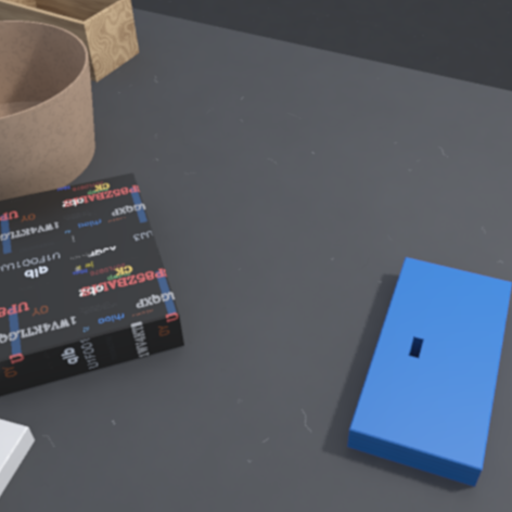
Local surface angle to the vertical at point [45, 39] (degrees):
7
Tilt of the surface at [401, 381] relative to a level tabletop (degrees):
0
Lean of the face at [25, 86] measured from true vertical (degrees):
8
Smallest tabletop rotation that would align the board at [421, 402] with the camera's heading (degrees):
23
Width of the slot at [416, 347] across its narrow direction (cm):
0.5
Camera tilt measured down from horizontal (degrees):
44
